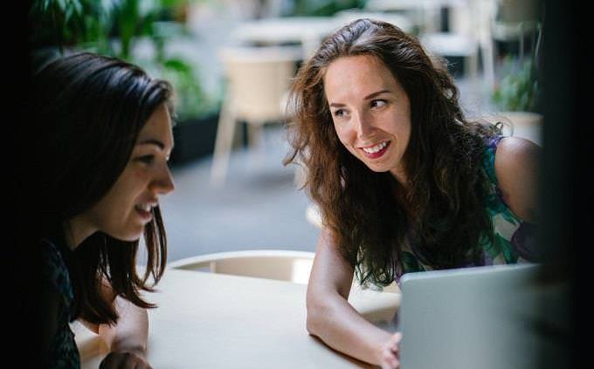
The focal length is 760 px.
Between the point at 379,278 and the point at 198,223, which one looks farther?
the point at 198,223

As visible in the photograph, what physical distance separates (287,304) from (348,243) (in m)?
0.15

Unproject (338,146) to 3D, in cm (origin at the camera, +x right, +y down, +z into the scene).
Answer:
(8, -7, 144)

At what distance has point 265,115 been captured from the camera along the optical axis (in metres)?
5.55

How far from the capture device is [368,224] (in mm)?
1390

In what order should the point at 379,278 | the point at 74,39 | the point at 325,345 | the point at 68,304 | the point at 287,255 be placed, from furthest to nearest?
the point at 74,39
the point at 287,255
the point at 379,278
the point at 325,345
the point at 68,304

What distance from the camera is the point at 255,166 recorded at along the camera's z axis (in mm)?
6055

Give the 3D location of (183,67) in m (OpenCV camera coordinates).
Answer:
(-0.78, -0.80, 5.20)

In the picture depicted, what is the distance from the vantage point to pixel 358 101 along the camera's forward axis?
1262 mm

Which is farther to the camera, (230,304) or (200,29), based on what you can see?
(200,29)

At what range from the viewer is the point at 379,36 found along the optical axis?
4.34 ft

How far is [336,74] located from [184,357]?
534 millimetres

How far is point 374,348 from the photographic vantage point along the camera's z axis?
1.07 metres

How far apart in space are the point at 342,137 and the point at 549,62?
2.55ft

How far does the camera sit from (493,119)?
4.97 ft

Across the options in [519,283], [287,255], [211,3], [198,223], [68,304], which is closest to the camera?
[519,283]

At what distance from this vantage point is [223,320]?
1272 mm

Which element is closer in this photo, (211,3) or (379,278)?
(379,278)

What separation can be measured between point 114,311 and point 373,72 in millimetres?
580

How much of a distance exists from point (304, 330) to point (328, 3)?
24.1 ft

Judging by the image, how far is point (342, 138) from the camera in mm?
1298

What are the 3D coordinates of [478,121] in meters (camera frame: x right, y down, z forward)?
(0.35, -0.12, 1.45)

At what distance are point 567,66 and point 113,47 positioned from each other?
5.06 meters
